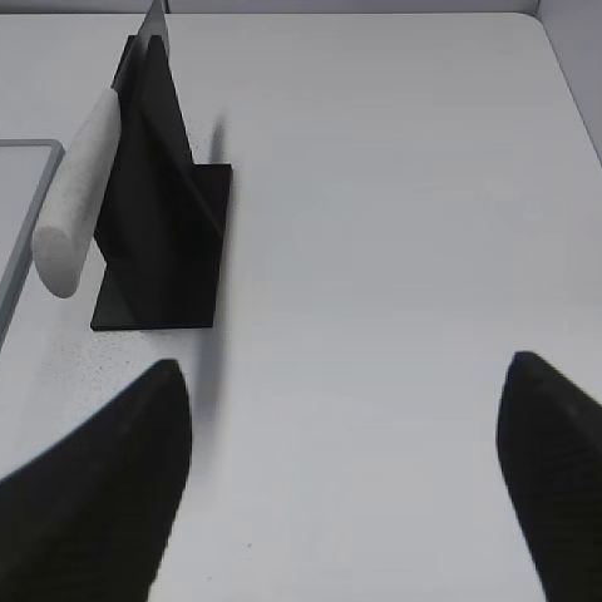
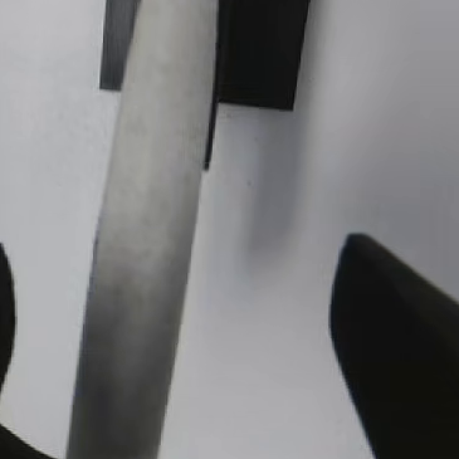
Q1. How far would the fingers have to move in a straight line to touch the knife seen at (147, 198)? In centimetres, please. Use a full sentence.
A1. The distance from the fingertips to the knife seen at (147, 198) is 2.4 cm.

